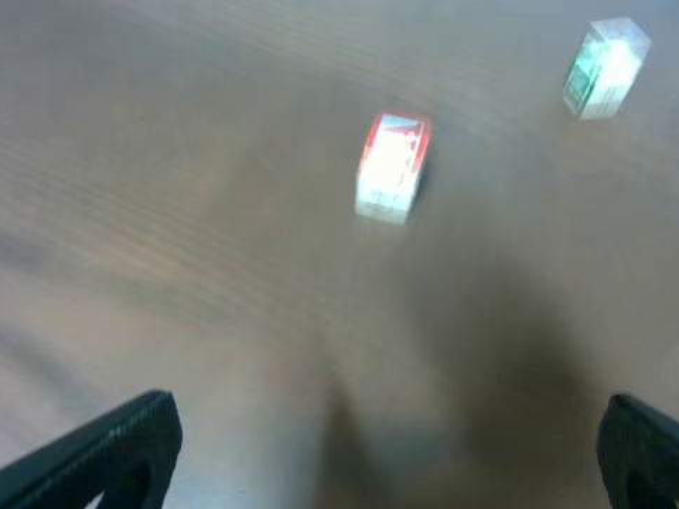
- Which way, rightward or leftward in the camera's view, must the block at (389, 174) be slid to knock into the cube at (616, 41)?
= rightward
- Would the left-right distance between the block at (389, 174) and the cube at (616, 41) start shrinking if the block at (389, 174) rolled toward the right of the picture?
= yes
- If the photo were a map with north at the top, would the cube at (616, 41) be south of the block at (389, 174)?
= no
